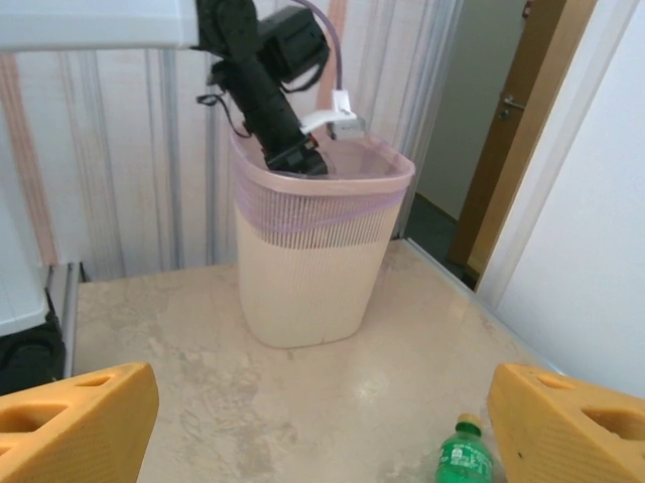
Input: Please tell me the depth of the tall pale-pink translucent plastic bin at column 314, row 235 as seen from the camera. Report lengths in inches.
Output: approximately 20.2 inches
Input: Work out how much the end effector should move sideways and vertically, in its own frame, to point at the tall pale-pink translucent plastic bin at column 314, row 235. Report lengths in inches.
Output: left: 0.5 inches, down: 6.1 inches
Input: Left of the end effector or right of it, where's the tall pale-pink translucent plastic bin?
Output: left
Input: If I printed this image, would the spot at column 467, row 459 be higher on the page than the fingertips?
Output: no
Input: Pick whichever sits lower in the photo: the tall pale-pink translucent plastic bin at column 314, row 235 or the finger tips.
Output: the finger tips
